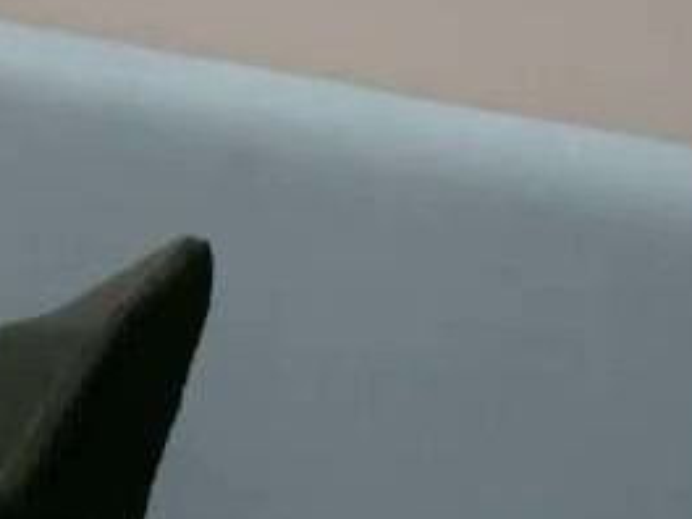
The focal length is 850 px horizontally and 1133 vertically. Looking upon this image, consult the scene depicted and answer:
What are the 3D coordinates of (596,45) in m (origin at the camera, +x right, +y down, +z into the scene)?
(0.220, -0.141, 0.724)

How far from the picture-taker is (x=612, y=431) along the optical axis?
0.64 meters

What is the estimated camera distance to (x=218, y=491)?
2.601 feet

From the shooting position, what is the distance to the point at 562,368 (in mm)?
652

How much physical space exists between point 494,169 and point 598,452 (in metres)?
0.19

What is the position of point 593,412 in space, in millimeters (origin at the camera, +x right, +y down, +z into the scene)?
(195, 90, 646)

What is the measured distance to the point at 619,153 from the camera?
63.9 centimetres

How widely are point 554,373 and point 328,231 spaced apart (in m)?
0.20

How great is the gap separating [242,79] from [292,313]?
0.524 ft

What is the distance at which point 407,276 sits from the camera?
0.69 metres

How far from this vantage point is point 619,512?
0.65 meters

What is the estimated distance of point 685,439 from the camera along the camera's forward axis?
0.62 meters

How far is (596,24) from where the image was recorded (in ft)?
2.36

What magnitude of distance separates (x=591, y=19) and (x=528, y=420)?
268 millimetres

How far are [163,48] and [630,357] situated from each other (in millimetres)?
519

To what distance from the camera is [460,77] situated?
774 mm

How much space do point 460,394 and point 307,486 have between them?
15.6 cm

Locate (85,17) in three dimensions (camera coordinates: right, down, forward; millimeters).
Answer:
(-261, -185, 918)
